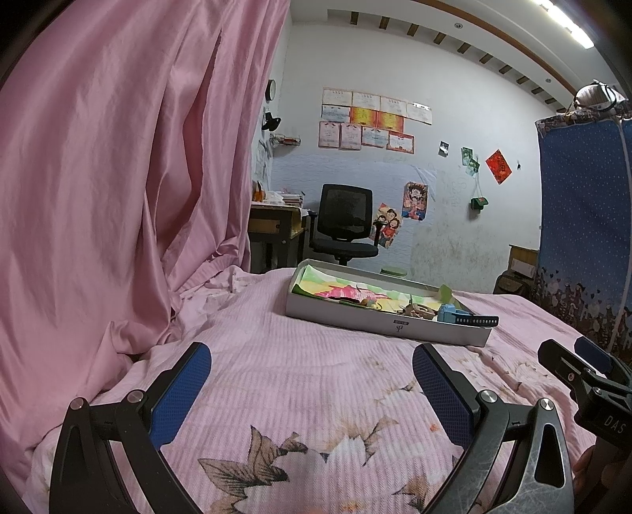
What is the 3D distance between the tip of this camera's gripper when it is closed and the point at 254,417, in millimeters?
75

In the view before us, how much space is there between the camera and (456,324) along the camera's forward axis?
0.35 meters

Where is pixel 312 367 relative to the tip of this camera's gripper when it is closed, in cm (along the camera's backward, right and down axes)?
(-8.4, 0.0, 5.0)

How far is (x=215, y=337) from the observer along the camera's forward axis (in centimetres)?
24.5

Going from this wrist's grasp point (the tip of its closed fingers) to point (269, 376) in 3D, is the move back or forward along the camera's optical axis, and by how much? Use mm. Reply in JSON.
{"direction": "forward", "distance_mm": 62}

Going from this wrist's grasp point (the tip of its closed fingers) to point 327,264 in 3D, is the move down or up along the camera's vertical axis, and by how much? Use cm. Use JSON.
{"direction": "up", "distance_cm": 6.1}

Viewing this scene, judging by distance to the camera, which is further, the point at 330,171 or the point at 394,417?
the point at 330,171

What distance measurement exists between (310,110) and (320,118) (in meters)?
0.14

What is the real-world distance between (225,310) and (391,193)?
2.19 m

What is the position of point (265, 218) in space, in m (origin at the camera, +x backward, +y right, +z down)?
(-1.114, -0.222, -0.268)

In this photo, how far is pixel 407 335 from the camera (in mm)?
328

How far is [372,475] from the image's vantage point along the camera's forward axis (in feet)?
0.34

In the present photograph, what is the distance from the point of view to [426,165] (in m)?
2.07

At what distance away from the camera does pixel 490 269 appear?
2.25 metres

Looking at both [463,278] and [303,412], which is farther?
[463,278]

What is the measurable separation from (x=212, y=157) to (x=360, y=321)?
0.79 metres

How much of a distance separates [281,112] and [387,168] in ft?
3.93

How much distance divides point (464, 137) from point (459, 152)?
0.21m

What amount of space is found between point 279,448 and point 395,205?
2358 mm

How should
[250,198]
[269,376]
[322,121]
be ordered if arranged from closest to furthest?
[269,376]
[250,198]
[322,121]

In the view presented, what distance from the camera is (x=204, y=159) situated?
49.3cm

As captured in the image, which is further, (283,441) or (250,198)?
(250,198)

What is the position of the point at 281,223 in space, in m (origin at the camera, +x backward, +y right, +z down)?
(-1.126, -0.146, -0.245)

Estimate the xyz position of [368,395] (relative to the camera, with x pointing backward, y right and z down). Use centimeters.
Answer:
(-17.8, 4.6, 9.7)

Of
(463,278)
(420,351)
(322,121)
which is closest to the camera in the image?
(420,351)

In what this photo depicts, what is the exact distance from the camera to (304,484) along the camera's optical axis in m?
0.10

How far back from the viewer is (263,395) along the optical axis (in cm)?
16.7
